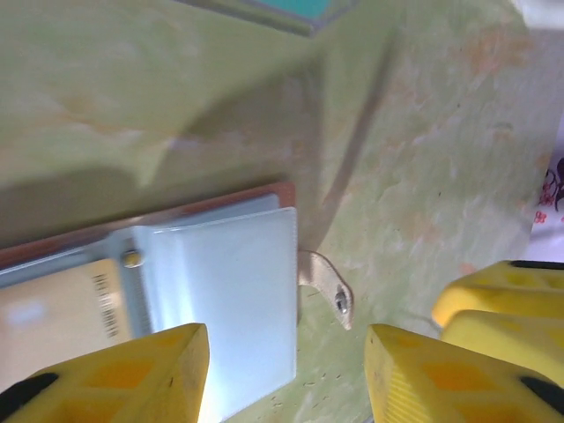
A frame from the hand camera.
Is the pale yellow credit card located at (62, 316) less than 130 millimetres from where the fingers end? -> Yes.
